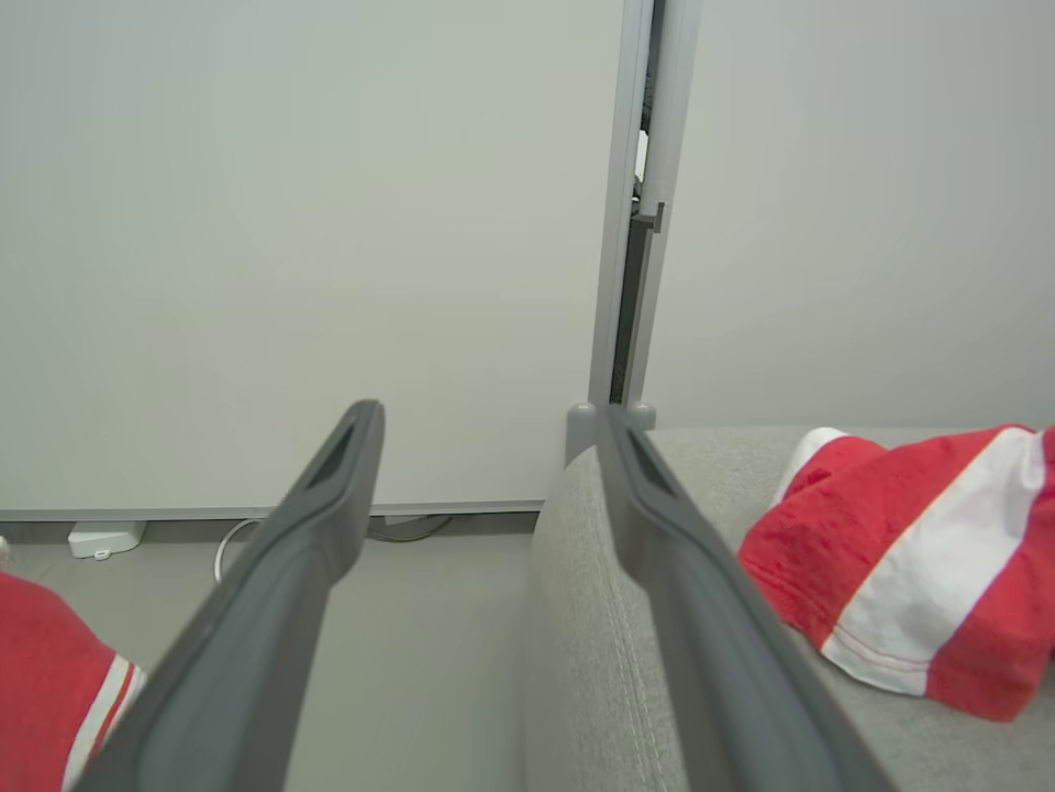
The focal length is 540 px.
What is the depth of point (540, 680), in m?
0.360
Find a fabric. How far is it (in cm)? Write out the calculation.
Pixel: (961, 553)
Endpoints: (965, 434), (997, 720)
Apparent size = sqrt((997 - 965)**2 + (720 - 434)**2) = 288 px
True size ~ 11.9 cm
Depth = focal length * true size / apparent size = 540 * 11.9 / 288 = 22.3 cm
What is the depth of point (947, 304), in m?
0.682
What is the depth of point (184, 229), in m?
0.609
